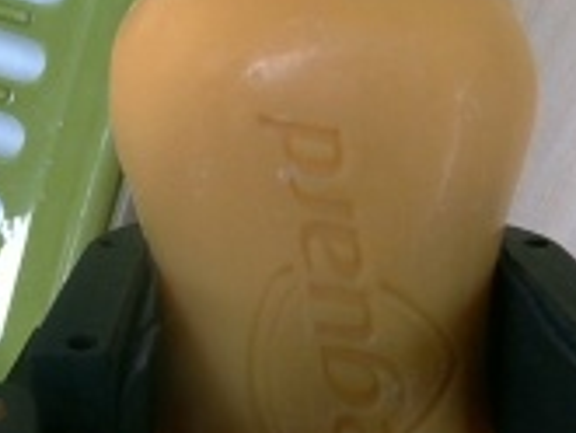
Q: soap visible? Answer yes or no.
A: yes
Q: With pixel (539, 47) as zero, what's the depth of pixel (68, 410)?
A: about -4.6 inches
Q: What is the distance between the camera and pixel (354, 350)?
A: about 3.2 inches
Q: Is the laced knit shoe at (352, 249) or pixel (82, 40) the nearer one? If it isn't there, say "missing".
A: missing
